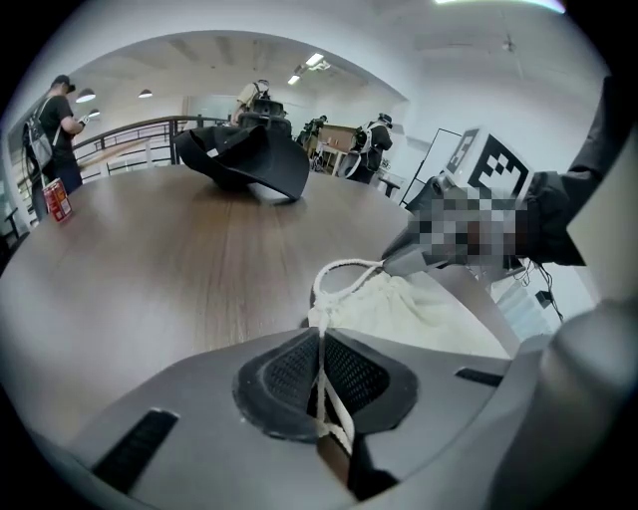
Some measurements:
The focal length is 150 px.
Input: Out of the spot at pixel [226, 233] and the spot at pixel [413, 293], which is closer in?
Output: the spot at pixel [413, 293]
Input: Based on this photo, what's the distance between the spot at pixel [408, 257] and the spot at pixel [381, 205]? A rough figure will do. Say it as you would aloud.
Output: three hundred thirty-one millimetres
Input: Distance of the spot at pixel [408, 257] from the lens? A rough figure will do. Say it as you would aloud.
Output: one hundred fifty-eight millimetres
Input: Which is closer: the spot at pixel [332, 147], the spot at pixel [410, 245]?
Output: the spot at pixel [410, 245]
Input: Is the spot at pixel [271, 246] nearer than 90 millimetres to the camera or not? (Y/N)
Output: N
